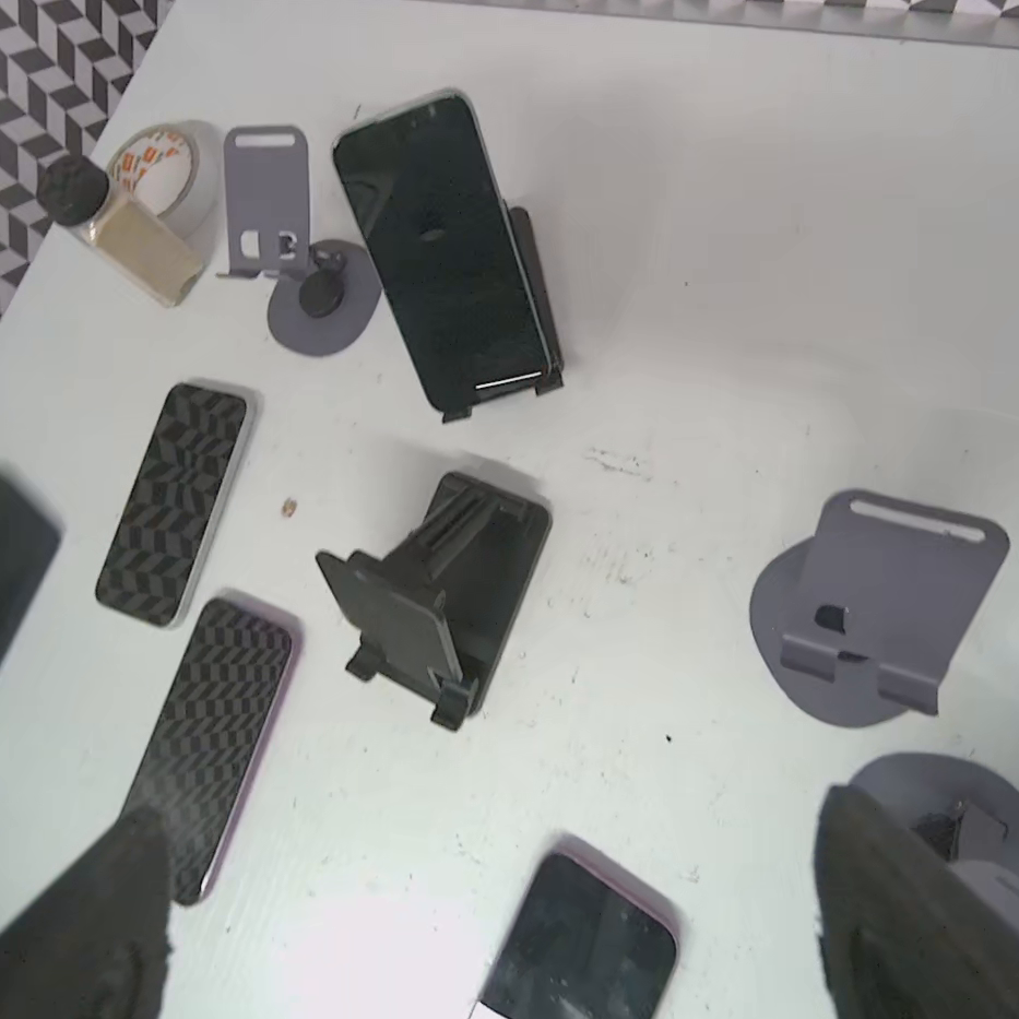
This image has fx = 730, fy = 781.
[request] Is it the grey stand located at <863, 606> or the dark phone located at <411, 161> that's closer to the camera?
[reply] grey stand
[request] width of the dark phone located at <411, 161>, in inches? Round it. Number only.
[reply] 3
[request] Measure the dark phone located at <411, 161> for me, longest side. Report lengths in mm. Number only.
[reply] 142
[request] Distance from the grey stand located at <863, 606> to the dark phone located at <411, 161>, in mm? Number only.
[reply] 255
